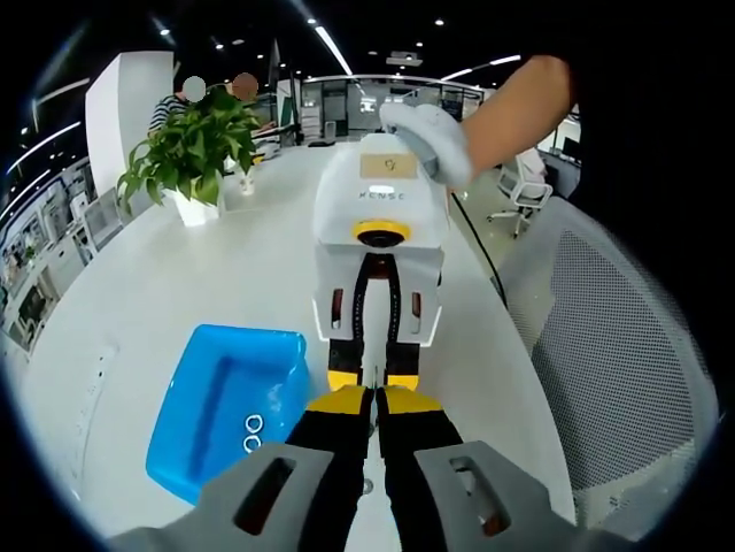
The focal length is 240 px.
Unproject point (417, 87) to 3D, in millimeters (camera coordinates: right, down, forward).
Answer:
(1039, -4298, 4233)

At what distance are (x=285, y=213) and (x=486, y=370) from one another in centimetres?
50.1

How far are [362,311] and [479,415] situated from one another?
0.497 ft

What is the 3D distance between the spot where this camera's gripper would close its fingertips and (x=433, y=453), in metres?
0.07

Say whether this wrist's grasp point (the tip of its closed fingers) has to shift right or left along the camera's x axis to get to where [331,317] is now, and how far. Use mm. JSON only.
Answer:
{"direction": "left", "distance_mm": 30}

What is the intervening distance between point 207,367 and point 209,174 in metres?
0.41

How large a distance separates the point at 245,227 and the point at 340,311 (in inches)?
16.82

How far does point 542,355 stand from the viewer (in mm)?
236

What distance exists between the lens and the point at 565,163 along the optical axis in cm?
247.3

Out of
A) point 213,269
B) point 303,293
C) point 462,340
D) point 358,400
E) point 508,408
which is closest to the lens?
point 358,400

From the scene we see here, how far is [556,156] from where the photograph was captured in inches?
108.24

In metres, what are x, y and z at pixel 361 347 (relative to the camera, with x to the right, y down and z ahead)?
(-0.007, 0.047, 0.156)

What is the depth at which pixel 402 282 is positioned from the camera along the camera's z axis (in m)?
0.16

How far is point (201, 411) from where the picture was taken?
166 mm

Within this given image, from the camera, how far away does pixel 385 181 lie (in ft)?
0.32

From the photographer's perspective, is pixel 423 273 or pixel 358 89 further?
pixel 358 89

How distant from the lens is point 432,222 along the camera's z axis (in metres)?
0.10

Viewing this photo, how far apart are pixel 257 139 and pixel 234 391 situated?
1619 millimetres

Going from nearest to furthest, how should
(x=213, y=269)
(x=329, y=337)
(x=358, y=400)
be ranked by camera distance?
(x=358, y=400) → (x=329, y=337) → (x=213, y=269)

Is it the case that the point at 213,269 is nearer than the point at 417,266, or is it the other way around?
the point at 417,266

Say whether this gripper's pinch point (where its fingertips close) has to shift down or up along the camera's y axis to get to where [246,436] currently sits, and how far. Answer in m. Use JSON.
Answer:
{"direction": "down", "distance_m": 0.084}

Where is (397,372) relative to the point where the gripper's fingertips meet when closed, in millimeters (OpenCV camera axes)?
(14, 4, 35)

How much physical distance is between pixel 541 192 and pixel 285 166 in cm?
193.9

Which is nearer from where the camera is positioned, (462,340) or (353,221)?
(353,221)

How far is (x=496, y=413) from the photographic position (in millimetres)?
181

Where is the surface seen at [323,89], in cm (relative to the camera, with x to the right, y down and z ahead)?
(-112.1, -432.2, 428.9)

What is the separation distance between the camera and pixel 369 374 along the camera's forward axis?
0.734ft
